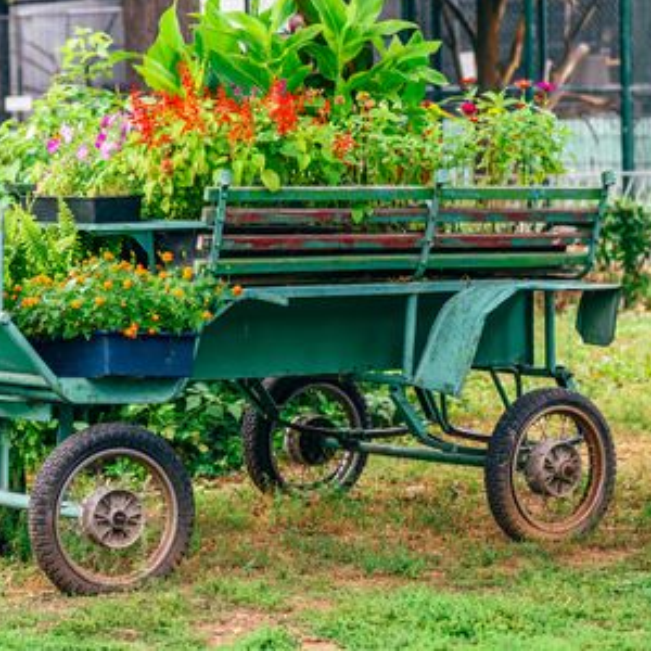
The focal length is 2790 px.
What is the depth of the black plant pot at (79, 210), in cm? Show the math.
Opposite edges: (31, 209), (141, 209)
Actual span ≈ 36.9 cm
Apparent span = 141 - 31 = 110 px
Distance = focal length * actual span / apparent span = 2790 * 36.9 / 110 = 935.9 cm
